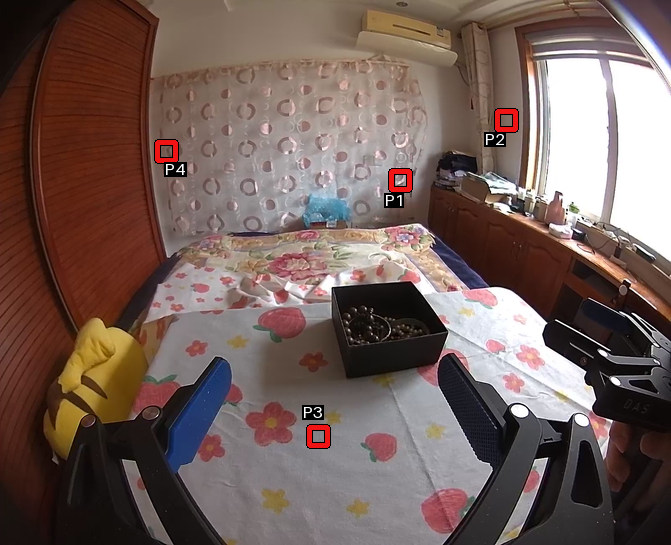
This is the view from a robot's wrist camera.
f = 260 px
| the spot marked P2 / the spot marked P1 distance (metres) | 1.14 |
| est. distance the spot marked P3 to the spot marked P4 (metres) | 2.30 |
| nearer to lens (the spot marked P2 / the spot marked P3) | spot marked P3 |
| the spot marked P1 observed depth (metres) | 2.07 |
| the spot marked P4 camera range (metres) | 1.58 |
